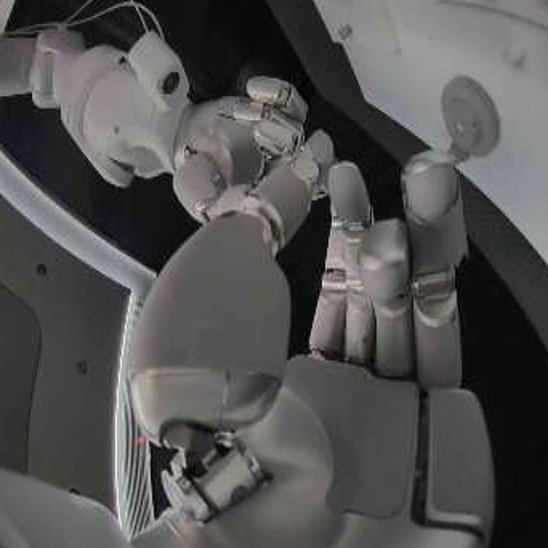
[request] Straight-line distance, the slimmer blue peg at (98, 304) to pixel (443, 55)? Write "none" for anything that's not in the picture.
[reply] none
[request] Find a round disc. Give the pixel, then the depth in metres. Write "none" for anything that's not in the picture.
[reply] (467, 112), 0.108 m
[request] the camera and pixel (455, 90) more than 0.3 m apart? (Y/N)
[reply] N
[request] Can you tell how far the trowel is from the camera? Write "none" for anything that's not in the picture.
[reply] none
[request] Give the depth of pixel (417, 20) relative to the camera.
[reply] 0.104 m
